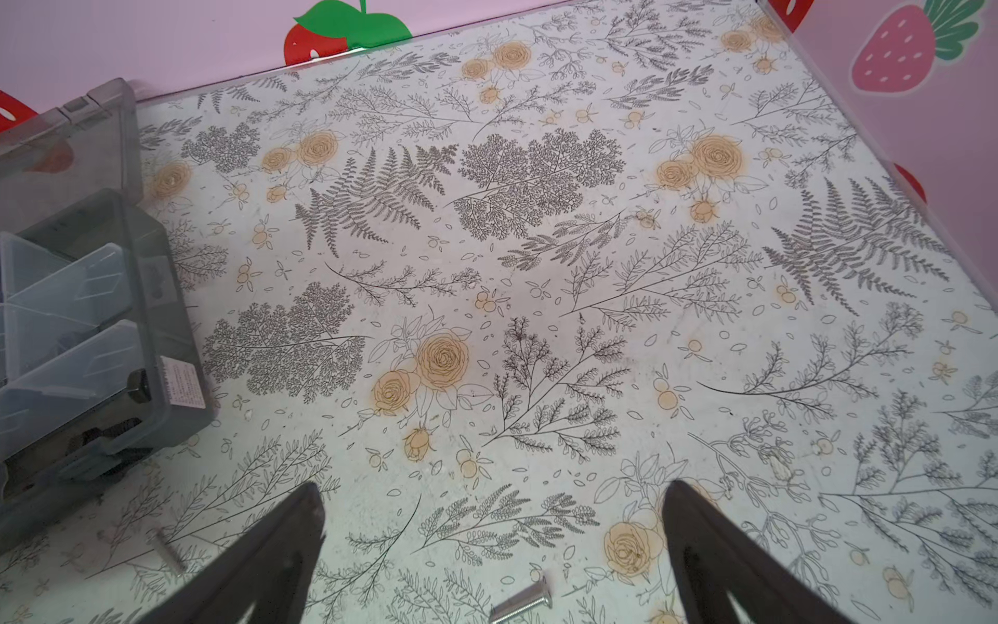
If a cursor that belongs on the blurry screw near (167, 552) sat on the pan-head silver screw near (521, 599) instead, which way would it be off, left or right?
Right.
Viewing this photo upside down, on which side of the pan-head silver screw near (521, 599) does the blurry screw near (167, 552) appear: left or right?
Right.
